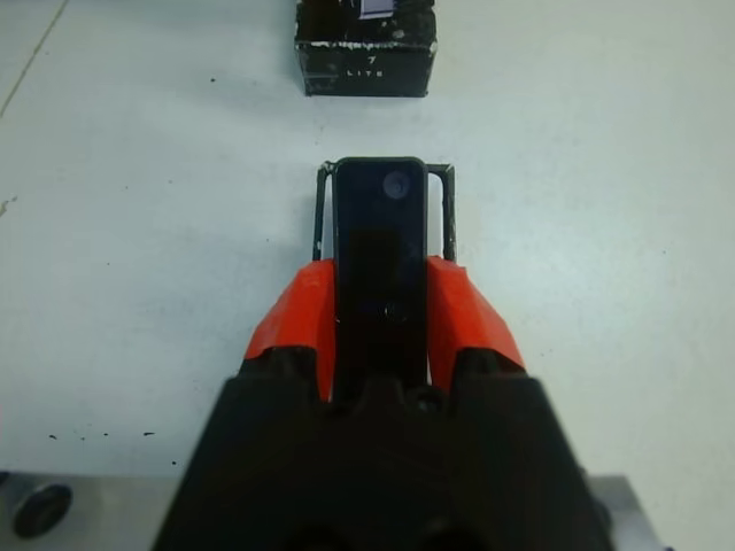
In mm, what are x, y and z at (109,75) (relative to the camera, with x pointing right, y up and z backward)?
(-119, 98, -148)

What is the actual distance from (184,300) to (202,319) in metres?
0.011

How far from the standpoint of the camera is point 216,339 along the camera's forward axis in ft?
0.424

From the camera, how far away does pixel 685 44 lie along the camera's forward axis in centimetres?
16.1

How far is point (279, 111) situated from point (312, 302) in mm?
102

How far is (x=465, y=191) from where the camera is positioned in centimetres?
14.3

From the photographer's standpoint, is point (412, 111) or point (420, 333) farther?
point (412, 111)

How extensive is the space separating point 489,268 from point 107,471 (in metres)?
0.160

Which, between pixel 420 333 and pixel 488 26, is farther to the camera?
pixel 488 26

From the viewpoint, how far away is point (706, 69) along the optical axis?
15.9cm

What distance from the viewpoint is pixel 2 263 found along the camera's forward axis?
0.132 meters

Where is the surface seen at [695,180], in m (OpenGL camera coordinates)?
(0.139, 0.051, -0.148)

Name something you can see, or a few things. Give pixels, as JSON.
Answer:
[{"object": "small white-floored box", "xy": [325, 189]}]

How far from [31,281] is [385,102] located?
0.160m

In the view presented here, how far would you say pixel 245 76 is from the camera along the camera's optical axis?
0.150m

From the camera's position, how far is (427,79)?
14.2 centimetres

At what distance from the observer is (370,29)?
5.00 inches
